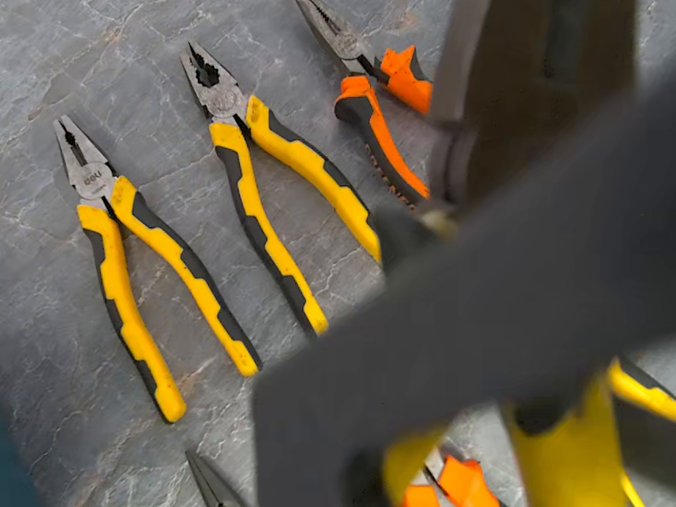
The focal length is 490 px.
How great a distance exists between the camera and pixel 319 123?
0.29 m

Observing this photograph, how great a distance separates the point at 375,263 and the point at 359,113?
2.97 inches

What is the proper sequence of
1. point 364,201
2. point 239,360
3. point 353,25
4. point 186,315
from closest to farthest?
1. point 239,360
2. point 186,315
3. point 364,201
4. point 353,25

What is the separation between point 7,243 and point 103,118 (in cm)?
8.9

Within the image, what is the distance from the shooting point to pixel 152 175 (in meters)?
0.28

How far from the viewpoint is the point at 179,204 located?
27.4 cm

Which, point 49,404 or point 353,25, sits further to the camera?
point 353,25

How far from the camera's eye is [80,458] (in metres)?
0.23

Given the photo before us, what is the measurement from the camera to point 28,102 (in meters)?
0.29

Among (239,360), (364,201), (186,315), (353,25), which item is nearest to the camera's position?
(239,360)

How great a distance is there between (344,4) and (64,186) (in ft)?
0.65

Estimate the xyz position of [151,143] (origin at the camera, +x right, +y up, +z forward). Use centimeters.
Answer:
(-11.1, 6.0, 28.4)

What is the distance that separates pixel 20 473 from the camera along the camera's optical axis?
0.705ft

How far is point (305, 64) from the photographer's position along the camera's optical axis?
0.30 metres

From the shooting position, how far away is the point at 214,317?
0.786 feet

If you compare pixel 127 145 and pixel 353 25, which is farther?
pixel 353 25

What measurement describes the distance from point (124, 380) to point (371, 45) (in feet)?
0.75

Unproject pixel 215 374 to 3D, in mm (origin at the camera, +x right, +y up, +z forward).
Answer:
(-64, -59, 247)

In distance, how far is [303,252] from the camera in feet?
0.88

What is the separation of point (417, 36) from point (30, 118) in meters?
0.24

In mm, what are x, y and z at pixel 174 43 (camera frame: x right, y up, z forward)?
(-102, 120, 304)

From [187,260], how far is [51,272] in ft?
0.27
